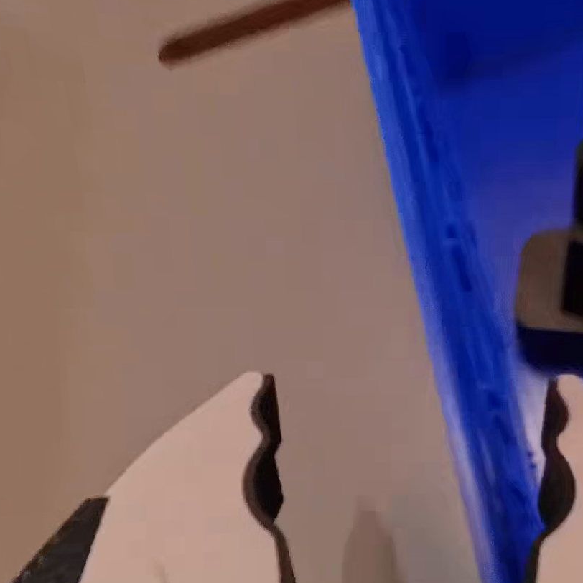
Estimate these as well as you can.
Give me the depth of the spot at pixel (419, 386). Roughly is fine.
0.21 m.
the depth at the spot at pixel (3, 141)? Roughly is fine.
0.38 m.
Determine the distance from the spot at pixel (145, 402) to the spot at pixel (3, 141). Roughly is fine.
0.19 m.
